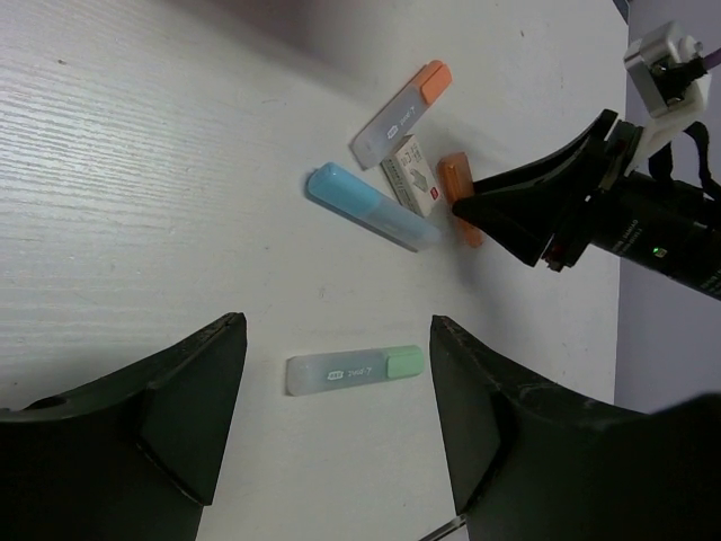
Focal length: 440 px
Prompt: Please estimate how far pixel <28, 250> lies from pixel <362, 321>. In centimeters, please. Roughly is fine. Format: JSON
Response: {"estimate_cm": 19}

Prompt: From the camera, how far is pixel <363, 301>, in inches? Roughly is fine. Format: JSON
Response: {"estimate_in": 12}

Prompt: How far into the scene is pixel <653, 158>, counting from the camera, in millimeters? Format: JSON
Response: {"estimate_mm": 274}

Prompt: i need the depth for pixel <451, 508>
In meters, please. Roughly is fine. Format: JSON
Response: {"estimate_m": 0.39}

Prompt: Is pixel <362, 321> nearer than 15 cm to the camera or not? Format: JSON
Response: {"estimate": false}

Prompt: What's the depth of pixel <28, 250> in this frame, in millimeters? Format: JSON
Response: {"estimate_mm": 174}

